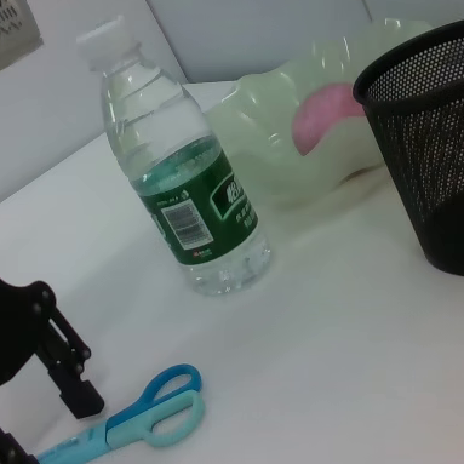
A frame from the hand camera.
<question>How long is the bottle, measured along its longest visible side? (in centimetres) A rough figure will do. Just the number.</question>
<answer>18</answer>
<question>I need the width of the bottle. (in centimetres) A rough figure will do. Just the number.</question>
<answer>6</answer>
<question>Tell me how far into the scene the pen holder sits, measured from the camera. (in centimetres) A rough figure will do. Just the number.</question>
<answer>32</answer>
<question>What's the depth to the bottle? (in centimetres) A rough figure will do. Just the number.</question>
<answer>42</answer>
